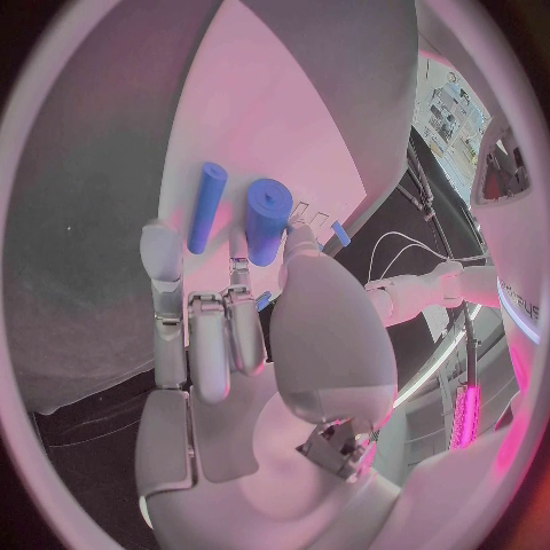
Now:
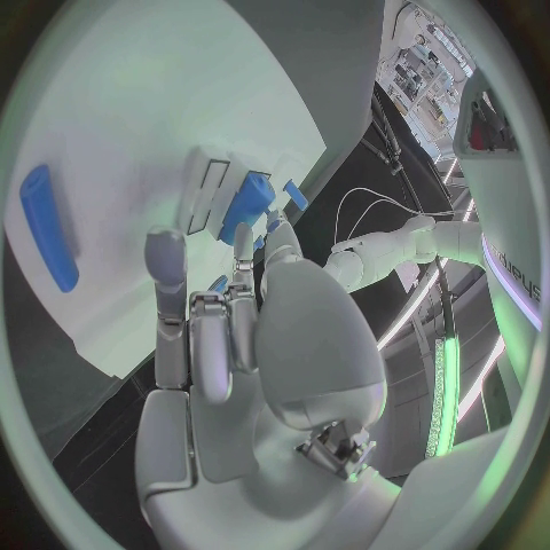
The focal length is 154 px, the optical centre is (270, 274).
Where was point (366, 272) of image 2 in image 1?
[395, 310]
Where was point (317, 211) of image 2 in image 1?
[353, 251]
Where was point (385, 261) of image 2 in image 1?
[414, 302]
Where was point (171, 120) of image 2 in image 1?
[285, 170]
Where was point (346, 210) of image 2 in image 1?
[380, 253]
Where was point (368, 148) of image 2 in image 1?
[403, 194]
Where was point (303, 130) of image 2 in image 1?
[351, 182]
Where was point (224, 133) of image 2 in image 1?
[306, 183]
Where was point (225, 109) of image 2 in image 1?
[310, 168]
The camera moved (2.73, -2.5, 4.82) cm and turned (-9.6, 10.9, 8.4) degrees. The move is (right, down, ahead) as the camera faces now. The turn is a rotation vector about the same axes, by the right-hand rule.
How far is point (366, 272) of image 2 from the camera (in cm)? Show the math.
In image 1: (395, 310)
Lens distortion: too large to triangulate
Estimated depth ≈ 35.5 cm
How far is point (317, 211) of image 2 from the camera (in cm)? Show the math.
In image 1: (353, 251)
Lens distortion: too large to triangulate
Estimated depth ≈ 70.5 cm
